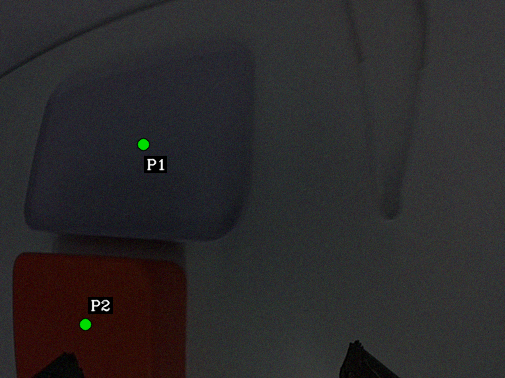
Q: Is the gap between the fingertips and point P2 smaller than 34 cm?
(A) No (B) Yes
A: B
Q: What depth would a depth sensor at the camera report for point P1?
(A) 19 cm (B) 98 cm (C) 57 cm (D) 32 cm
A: D
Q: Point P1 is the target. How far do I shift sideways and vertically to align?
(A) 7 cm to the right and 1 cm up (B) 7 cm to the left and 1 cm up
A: B
